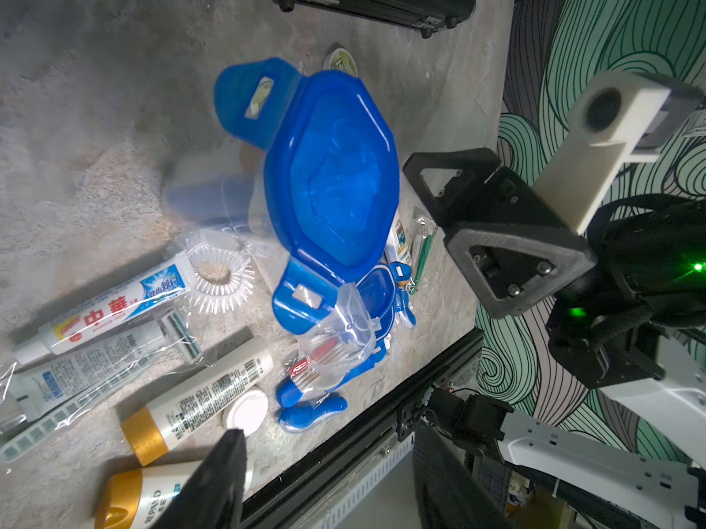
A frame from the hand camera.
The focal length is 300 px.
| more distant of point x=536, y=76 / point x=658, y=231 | point x=536, y=76 |
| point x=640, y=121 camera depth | 0.172 metres |
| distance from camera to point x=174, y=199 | 0.199 metres |
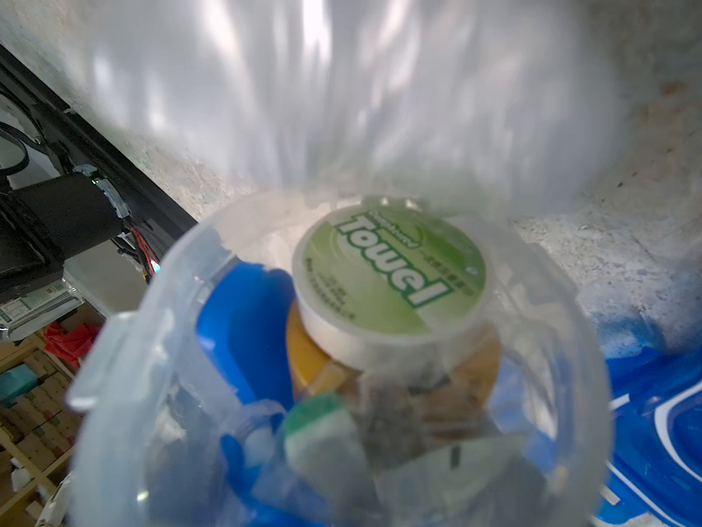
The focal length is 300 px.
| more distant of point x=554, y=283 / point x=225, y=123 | point x=225, y=123 |
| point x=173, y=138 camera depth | 0.229 metres |
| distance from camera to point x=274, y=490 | 0.064 metres |
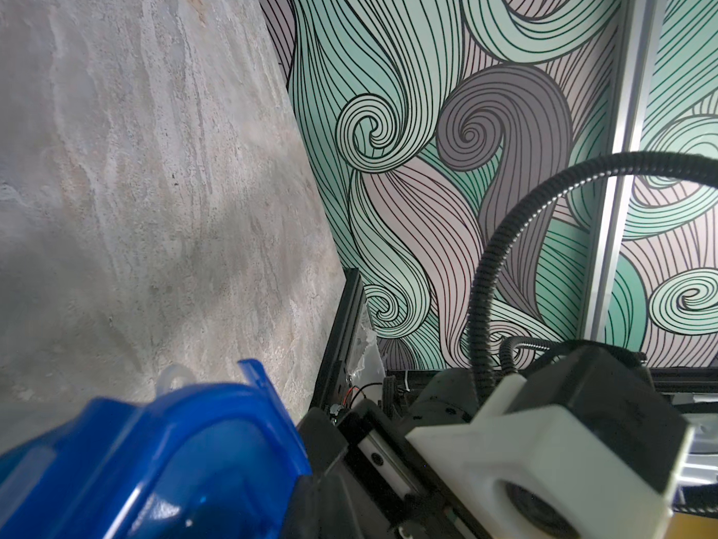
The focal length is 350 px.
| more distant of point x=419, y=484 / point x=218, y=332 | point x=218, y=332 |
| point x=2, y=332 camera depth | 0.131 metres |
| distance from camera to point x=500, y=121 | 0.546 metres |
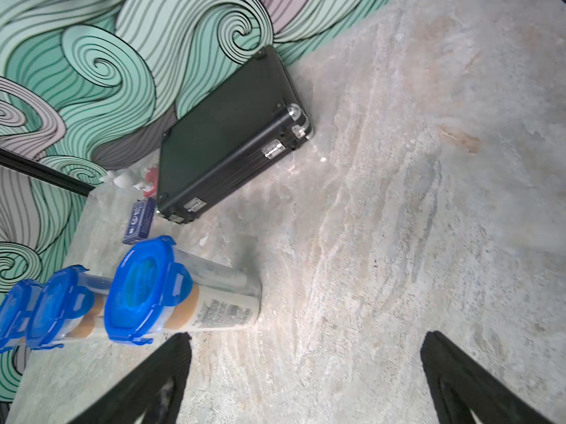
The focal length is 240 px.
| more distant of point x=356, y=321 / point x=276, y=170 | point x=276, y=170 |
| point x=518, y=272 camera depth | 0.198 metres |
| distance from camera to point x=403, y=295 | 0.240 metres |
